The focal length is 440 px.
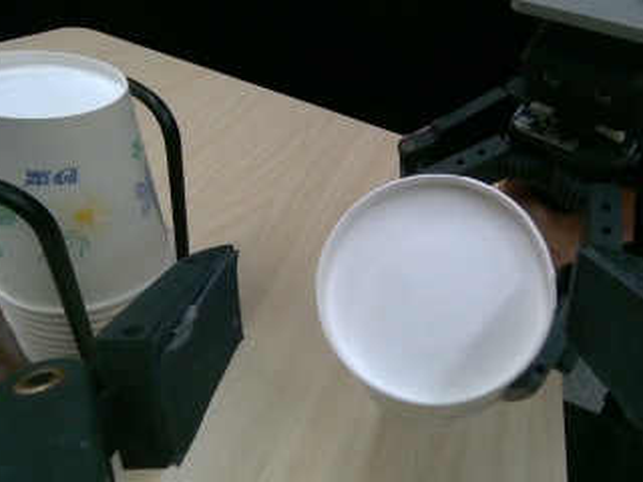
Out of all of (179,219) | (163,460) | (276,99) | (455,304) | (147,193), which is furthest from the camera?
(276,99)

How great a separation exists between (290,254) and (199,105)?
0.230m

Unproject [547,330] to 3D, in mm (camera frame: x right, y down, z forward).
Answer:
(47, 19, 87)

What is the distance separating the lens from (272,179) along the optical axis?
383 mm

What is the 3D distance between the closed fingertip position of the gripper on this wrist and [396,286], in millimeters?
12

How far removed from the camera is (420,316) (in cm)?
9.8

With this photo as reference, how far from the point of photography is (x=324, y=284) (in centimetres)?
10.4

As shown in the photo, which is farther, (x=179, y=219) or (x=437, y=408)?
(x=179, y=219)

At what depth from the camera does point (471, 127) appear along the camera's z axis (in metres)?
0.188

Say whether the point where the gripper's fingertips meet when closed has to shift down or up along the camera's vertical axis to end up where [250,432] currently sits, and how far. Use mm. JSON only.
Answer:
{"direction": "down", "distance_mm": 87}

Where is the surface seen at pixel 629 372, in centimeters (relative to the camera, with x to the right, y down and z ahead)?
(5.4, 2.3, 7.1)

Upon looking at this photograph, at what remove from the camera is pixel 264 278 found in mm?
295

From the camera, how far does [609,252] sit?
0.083 m

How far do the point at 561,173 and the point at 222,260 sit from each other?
0.469 feet

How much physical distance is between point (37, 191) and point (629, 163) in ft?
0.696

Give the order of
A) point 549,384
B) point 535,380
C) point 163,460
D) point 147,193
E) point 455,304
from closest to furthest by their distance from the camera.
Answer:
point 163,460 → point 455,304 → point 535,380 → point 147,193 → point 549,384

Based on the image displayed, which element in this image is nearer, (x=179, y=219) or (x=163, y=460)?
(x=163, y=460)

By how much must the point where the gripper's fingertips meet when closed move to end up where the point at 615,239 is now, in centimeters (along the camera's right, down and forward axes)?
(8.3, -0.8, 3.1)

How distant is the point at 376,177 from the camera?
41.4 cm

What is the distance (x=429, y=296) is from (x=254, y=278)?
8.18 inches

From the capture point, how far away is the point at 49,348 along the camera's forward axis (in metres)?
0.197

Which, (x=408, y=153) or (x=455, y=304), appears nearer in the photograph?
(x=455, y=304)

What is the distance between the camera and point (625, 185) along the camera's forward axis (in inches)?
6.34

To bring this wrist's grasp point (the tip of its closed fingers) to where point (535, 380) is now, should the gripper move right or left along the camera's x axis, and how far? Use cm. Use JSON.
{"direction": "right", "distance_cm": 4.7}

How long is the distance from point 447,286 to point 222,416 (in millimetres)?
166

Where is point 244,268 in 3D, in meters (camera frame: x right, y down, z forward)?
(-0.051, 0.018, 0.300)

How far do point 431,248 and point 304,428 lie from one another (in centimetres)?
15.9
